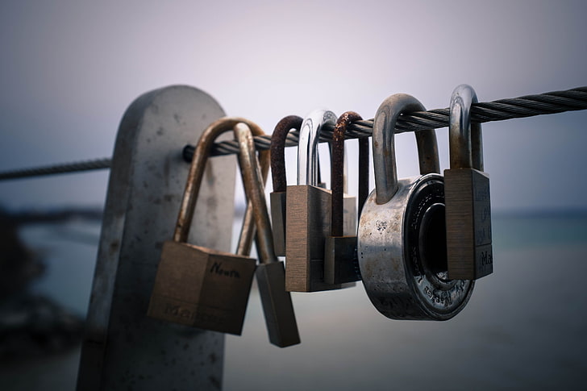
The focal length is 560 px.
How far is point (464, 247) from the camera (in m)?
0.141
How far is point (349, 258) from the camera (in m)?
0.162
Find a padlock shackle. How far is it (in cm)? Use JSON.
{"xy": [255, 192], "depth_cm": 20.7}
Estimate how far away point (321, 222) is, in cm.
16.2
